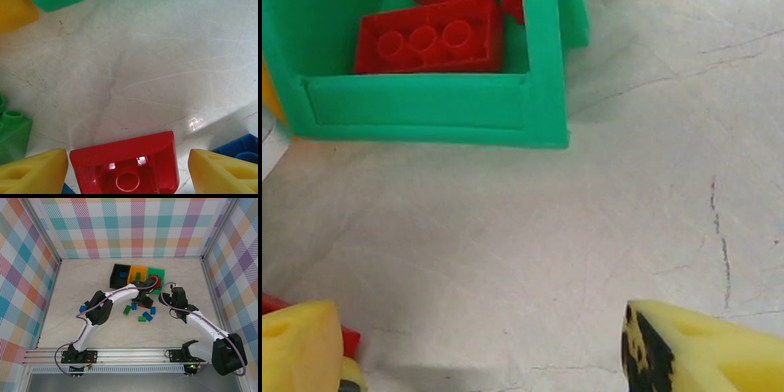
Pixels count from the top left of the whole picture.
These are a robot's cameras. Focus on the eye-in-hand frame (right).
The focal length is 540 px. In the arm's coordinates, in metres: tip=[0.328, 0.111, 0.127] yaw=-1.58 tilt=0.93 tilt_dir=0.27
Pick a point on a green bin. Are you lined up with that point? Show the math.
Green bin: pixel (410, 106)
Going straight down, the gripper lands at: (590, 346)
Gap right in the picture ≈ -0.055 m
Gap up in the picture ≈ 0.085 m
Picture right, in the arm's axes = (cos(yaw), sin(yaw)) = (cos(-1.58), sin(-1.58)) = (-0.009, -1.000)
Picture up, in the arm's axes = (-sin(yaw), cos(yaw)) = (1.000, -0.009)
Move = gap right × picture right + gap up × picture up = -0.055 × (-0.009, -1.000) + 0.085 × (1.000, -0.009) = (0.085, 0.054) m
New position = tip + move = (0.328, 0.111) + (0.085, 0.054) = (0.413, 0.165) m
Distance to move = √(0.085² + 0.054²) = 0.101 m
Lined up (within 0.02 m)? 0.101 ≥ 0.02, so no
